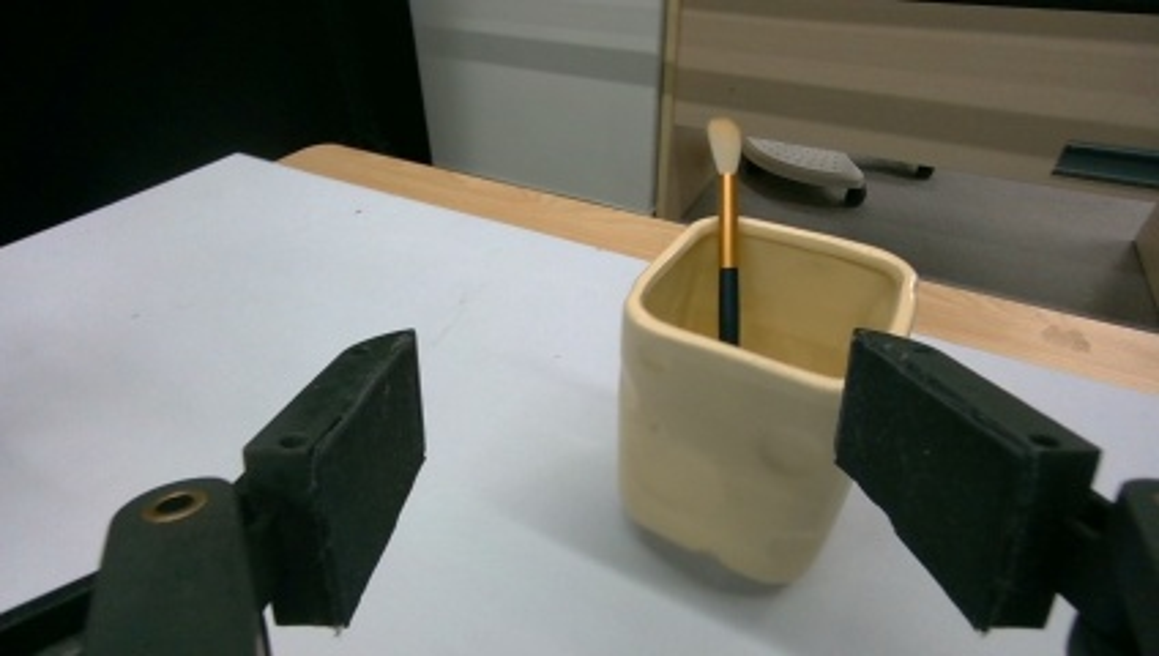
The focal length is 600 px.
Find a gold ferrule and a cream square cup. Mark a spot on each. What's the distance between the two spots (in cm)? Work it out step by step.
Gold ferrule: pixel (731, 252), depth: about 22.1 cm
Cream square cup: pixel (733, 485), depth: about 19.4 cm
Offset in the image plane: about 8.0 cm
Depth offset = 22.1 - 19.4 = 2.7 cm
Total distance = sqrt(offset in the image plane^2 + depth offset^2) = sqrt(8.0^2 + 2.7^2) = 8.4 cm
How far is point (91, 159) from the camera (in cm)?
105.9
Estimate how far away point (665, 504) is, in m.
0.222
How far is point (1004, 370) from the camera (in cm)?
31.6
